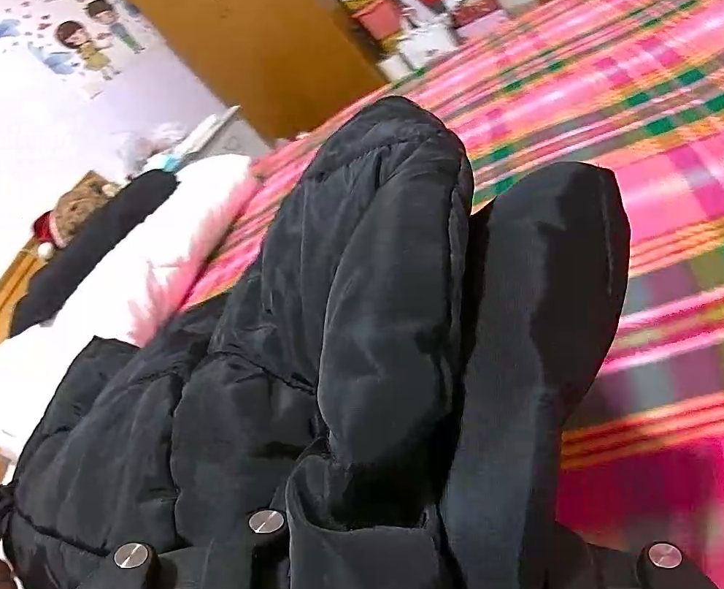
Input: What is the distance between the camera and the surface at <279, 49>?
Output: roughly 79.7 in
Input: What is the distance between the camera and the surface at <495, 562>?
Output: roughly 2.5 in
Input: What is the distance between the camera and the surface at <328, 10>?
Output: roughly 74.7 in
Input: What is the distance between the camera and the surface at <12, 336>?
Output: roughly 33.5 in
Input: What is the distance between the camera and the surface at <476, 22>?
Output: roughly 78.4 in
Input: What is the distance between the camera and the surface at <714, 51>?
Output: roughly 13.7 in
